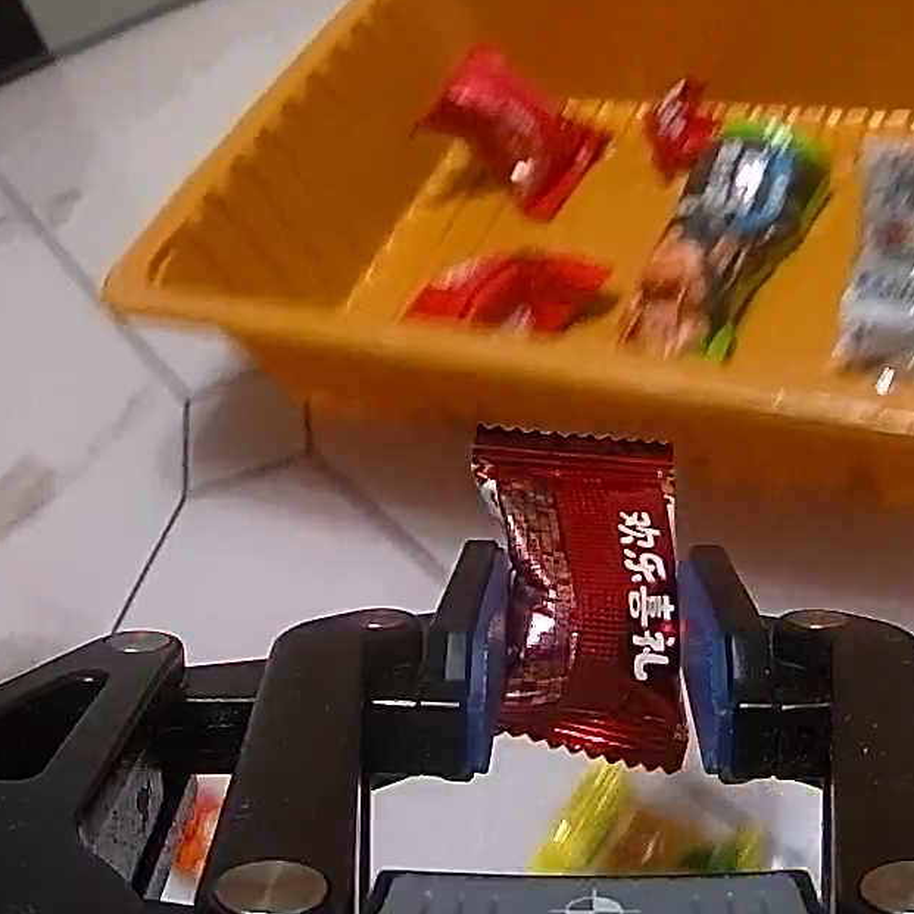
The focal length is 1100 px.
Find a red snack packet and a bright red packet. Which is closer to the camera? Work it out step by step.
Red snack packet: at (582, 508), depth: about 13.9 cm
Bright red packet: at (540, 295), depth: about 33.5 cm
Compare the depths: 13.9 < 33.5
Closer: red snack packet
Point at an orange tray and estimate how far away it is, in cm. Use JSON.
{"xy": [303, 236], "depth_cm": 36.5}
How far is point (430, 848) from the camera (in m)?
0.237
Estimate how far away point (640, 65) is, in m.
0.414
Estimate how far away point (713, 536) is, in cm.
28.4
